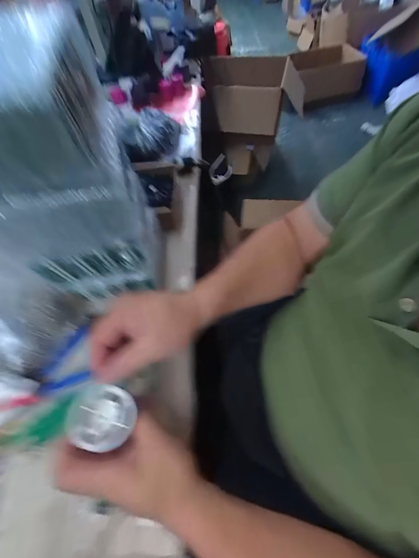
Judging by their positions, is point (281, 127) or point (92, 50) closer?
point (92, 50)

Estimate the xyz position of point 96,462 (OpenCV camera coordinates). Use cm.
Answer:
(-10.2, 16.5, 21.5)

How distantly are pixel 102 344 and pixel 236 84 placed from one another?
50.49 inches

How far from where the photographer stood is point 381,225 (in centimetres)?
21.8

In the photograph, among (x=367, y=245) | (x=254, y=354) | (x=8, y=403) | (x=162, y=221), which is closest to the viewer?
(x=367, y=245)

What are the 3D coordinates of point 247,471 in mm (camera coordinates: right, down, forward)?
(60, 303, 374)

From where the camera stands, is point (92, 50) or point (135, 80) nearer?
point (135, 80)

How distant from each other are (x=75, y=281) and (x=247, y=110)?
4.111 feet

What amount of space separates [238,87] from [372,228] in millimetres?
1180

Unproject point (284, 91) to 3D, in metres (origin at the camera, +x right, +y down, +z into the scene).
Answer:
(0.379, -0.946, 1.202)

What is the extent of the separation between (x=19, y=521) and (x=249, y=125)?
5.010 feet

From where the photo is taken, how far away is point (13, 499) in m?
0.276

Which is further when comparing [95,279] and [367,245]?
[95,279]

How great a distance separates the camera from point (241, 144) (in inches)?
52.43

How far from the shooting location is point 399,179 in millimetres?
210

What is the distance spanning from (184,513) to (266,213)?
107.3 centimetres

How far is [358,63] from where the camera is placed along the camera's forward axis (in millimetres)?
1697

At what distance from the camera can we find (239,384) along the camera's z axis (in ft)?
1.510

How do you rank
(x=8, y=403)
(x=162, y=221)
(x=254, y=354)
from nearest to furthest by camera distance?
(x=8, y=403), (x=254, y=354), (x=162, y=221)

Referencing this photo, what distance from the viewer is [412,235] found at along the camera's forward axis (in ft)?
0.642

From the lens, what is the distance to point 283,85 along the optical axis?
1.173 meters

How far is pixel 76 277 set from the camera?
33.8 centimetres

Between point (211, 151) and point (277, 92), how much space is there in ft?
1.375
